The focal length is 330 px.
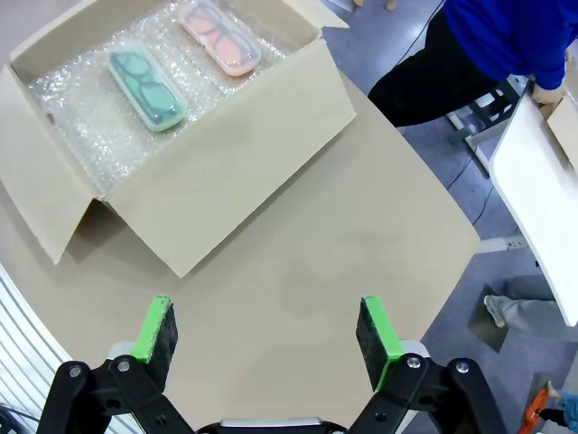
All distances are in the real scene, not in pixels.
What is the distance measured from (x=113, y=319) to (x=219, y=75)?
367 mm

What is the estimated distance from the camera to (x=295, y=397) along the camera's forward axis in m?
0.409

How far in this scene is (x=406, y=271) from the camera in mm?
487

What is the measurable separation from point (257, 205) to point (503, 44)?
2.220ft

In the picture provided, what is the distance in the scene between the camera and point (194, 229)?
0.362 metres

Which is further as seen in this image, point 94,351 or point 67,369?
point 94,351

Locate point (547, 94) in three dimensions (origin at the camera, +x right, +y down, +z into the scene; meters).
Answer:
(0.718, -0.358, 0.647)

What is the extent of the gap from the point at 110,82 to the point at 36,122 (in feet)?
0.506

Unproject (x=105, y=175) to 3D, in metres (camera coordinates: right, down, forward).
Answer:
(-0.231, -0.060, 0.362)

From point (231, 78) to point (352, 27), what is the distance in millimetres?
1576

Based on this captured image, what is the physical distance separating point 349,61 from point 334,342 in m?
1.563

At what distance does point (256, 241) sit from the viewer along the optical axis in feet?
1.406

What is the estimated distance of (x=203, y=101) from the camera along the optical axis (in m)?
0.426

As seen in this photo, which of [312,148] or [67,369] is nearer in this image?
[67,369]

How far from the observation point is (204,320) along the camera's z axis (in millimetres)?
394

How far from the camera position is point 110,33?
15.23 inches

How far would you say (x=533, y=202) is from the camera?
2.115 ft

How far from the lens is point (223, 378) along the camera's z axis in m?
0.388

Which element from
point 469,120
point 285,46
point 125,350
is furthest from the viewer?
point 469,120

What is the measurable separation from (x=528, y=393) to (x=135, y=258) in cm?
254.2

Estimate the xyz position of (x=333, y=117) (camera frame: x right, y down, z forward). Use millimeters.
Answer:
(63, -151, 443)

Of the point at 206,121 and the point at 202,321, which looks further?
the point at 202,321

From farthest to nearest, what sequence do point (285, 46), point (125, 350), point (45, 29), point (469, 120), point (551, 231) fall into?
point (469, 120), point (551, 231), point (285, 46), point (45, 29), point (125, 350)
